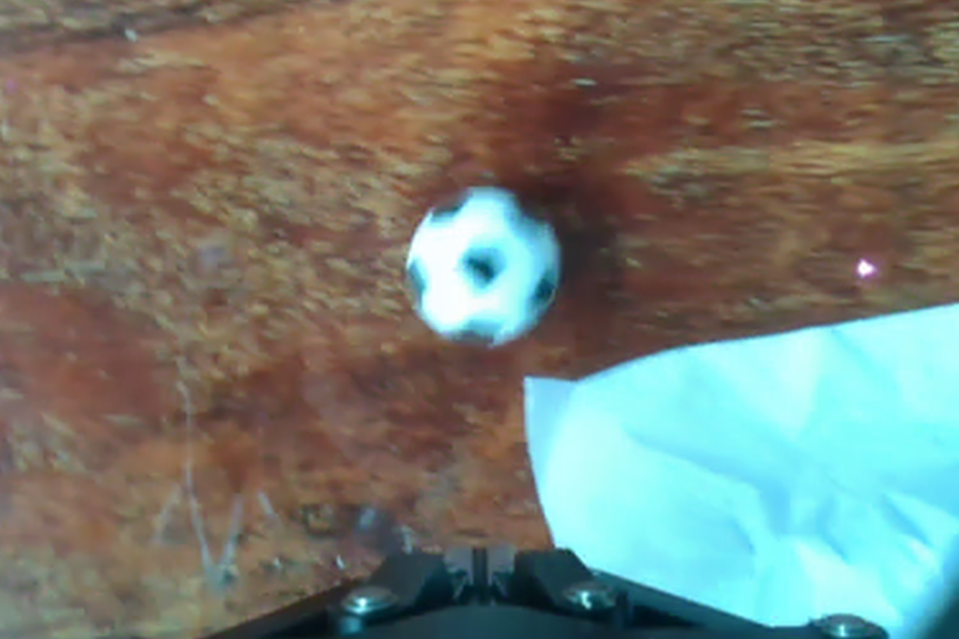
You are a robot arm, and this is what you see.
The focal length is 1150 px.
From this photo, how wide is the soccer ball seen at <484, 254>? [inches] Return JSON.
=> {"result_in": 1.4}
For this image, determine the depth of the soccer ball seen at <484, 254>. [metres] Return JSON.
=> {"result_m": 0.266}
